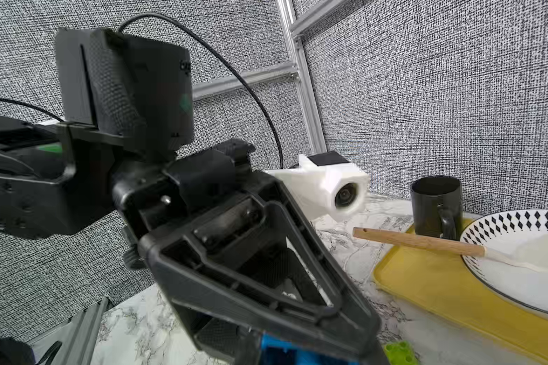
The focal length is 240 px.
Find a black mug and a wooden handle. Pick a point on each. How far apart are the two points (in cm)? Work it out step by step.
Black mug: pixel (441, 202), depth ~ 39.3 cm
Wooden handle: pixel (417, 241), depth ~ 32.7 cm
Gap across the image ~ 8.7 cm
Depth gap = 39.3 - 32.7 = 6.6 cm
Total distance = sqrt(gap across the image**2 + depth gap**2) = sqrt(8.7**2 + 6.6**2) = 10.9 cm
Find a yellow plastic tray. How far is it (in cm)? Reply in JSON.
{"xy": [506, 321], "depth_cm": 28.4}
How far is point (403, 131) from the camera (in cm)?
61.2
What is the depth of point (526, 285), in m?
0.306
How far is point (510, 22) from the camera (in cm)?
37.5
